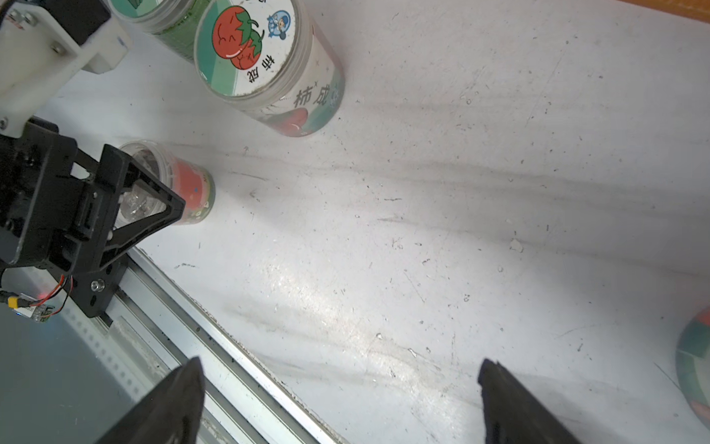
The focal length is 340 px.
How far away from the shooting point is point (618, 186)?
0.224 meters

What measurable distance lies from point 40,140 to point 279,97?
0.127 meters

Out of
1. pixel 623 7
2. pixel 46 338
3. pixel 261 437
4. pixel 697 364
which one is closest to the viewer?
pixel 697 364

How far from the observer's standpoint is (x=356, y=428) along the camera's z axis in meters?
0.268

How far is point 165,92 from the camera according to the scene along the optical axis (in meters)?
0.333

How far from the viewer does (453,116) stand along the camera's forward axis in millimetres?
253

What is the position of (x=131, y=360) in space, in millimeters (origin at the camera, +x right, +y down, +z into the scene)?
(-218, 124, 331)

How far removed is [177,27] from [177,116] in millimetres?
97

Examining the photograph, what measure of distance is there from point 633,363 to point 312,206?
233 mm

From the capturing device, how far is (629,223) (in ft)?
0.730

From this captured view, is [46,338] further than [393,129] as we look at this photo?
Yes

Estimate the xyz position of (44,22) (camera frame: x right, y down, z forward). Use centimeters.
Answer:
(-15.1, -9.0, 15.0)

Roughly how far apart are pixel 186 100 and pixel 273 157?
4.63 inches

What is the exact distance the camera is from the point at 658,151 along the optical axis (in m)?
0.219

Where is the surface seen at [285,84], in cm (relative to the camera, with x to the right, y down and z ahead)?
(-4.5, -8.3, 20.8)

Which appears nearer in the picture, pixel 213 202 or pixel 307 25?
pixel 307 25

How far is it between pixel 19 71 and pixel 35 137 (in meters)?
0.029

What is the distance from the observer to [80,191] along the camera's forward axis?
7.03 inches

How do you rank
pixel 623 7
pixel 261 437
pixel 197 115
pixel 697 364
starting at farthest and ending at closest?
1. pixel 197 115
2. pixel 261 437
3. pixel 623 7
4. pixel 697 364

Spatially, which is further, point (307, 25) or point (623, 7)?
point (623, 7)

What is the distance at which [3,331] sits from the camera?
38.6cm

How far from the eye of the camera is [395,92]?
266 mm

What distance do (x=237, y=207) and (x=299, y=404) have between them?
0.162m
